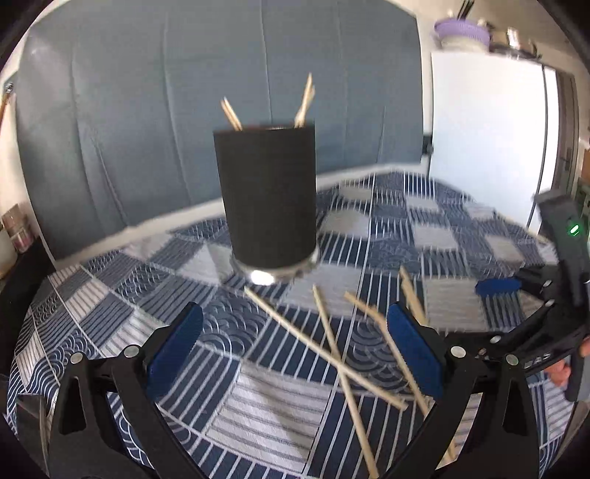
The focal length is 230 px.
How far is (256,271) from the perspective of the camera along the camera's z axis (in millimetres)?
254

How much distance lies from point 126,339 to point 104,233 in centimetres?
31.4

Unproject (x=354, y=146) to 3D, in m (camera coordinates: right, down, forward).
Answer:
(0.164, -0.253, 0.562)

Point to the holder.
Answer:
(267, 195)

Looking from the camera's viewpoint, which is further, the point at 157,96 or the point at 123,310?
the point at 157,96

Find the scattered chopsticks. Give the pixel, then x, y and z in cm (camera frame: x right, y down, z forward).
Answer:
(331, 338), at (3.2, 8.4, 18.0)

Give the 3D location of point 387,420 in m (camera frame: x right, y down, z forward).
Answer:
(0.065, 0.126, 0.111)

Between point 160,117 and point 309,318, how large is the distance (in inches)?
16.26

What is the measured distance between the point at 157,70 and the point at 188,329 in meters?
0.442

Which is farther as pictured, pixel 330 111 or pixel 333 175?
pixel 333 175

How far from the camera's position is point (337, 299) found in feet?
0.722

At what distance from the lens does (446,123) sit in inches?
24.32

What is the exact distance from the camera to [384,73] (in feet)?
1.610

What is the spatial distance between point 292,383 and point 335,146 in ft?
1.735

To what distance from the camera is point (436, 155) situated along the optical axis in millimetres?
715

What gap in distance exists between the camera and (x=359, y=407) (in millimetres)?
125

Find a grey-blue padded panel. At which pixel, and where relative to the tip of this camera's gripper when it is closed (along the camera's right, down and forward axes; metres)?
(147, 110), offset (-0.267, -0.271, 0.170)

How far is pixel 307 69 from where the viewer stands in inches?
15.82

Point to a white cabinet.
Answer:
(486, 140)

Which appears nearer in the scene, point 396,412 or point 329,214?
point 396,412

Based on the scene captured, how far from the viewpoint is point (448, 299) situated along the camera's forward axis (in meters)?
0.202
